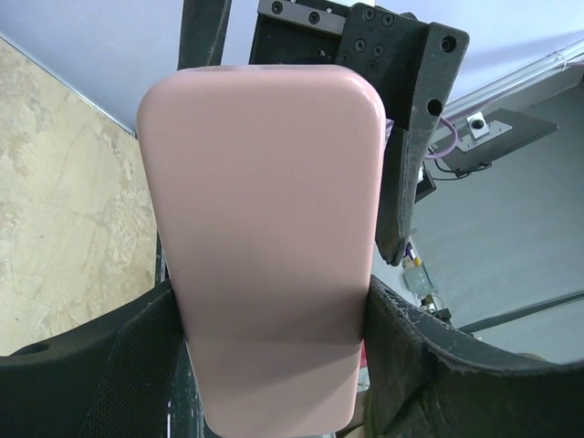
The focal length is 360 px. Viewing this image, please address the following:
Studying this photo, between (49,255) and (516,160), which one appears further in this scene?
(516,160)

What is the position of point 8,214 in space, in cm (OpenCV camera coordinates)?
(-34.0, -0.9, 41.4)

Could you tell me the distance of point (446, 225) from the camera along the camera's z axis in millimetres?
3644

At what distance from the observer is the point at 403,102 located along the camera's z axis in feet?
0.581

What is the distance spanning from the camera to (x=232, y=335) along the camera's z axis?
0.132 m

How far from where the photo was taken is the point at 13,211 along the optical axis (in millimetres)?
421

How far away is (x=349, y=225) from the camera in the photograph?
0.118 meters

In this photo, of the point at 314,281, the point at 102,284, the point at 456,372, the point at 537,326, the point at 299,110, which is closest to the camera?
the point at 456,372

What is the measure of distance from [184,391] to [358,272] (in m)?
0.517

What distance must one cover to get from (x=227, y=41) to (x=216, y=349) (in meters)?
0.602

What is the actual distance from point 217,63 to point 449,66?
112 mm

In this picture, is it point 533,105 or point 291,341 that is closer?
point 291,341

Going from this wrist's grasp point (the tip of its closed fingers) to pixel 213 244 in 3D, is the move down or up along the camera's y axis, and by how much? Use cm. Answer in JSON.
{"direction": "up", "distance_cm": 1.8}

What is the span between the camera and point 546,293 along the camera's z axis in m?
3.298

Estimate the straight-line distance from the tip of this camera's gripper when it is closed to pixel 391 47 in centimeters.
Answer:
13.3

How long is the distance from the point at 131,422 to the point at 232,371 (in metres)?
0.050

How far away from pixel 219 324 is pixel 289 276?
0.033 meters

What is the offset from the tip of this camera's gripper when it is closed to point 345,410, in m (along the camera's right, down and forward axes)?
(0.029, 0.055, 0.002)

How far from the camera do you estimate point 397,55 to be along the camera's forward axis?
183mm

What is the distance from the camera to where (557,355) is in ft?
10.544

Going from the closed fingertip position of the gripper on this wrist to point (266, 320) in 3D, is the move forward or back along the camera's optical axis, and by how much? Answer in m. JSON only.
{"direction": "back", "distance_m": 0.018}

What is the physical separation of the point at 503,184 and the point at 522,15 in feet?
10.415

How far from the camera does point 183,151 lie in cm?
10.6

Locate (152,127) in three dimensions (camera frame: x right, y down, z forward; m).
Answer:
(-0.042, -0.028, 0.102)

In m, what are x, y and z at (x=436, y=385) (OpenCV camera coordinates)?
(0.030, 0.034, 0.074)

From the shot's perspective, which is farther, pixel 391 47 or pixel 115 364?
pixel 391 47

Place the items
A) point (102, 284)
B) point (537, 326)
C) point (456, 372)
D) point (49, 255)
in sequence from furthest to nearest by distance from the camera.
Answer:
point (537, 326) → point (102, 284) → point (49, 255) → point (456, 372)
